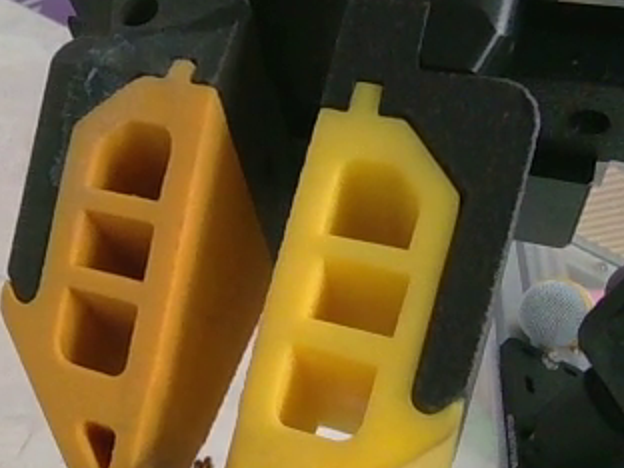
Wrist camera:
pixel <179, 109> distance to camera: 10.6 centimeters.
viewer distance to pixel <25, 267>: 10.5 centimeters.
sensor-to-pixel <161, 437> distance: 10.3 centimeters.
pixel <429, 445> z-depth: 9.3 centimeters.
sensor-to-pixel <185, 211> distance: 10.3 centimeters.
